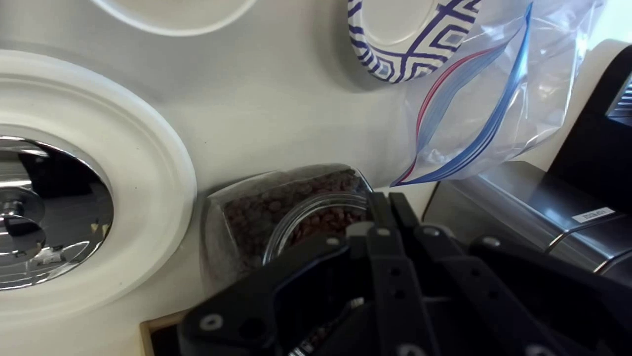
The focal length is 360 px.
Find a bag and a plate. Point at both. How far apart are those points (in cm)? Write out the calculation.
Bag: pixel (516, 70), depth ≈ 36.0 cm
Plate: pixel (407, 32), depth ≈ 35.7 cm
Offset in the image plane ≈ 11.6 cm
Depth offset = 36.0 − 35.7 = 0.3 cm
Total distance = √(offset in the image plane² + depth offset²) = √(11.6² + 0.3²) = 11.6 cm
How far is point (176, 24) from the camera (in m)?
0.256
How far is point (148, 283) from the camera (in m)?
0.363
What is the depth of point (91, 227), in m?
0.287
